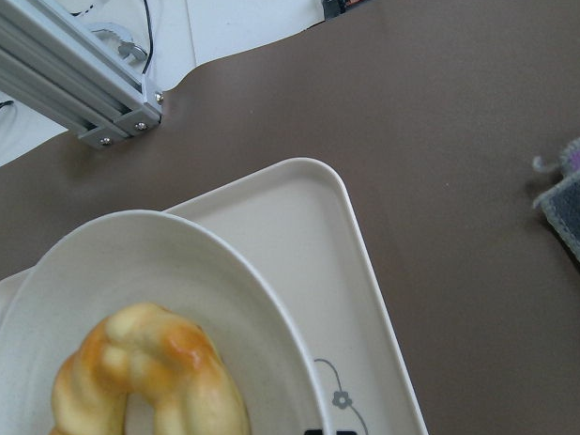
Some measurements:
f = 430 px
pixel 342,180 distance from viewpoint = 10.7 inches
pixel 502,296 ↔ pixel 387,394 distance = 3.2 inches
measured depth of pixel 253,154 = 12.1 inches
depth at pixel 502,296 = 9.0 inches
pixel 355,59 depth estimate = 11.8 inches
